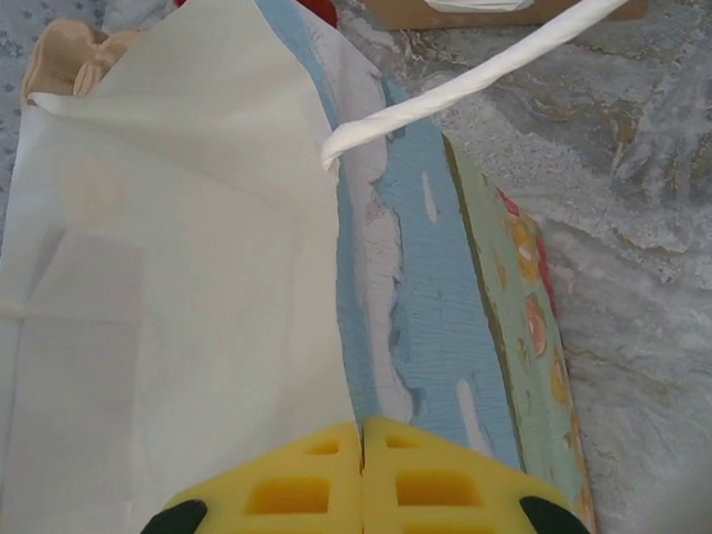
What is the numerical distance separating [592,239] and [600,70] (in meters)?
0.12

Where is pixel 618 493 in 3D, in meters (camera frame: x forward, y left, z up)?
(0.286, -0.150, -0.130)

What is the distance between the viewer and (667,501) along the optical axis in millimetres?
272

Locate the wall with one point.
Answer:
[329, 331]

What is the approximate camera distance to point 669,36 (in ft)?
1.02

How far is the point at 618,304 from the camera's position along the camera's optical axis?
0.30m

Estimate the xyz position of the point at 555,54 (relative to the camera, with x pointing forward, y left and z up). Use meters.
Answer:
(0.349, -0.142, 0.151)

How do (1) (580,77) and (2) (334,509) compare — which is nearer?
(2) (334,509)

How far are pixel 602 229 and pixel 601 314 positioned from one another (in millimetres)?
54

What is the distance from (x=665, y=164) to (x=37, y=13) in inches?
33.68

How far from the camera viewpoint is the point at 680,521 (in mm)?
268

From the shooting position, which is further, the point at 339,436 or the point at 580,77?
the point at 580,77

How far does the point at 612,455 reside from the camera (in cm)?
29.0

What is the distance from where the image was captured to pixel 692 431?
0.891 ft

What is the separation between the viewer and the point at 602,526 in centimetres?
28.7

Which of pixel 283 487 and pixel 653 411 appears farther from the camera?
pixel 653 411

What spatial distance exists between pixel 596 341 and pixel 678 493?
0.291 ft

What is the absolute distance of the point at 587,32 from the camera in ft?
1.11
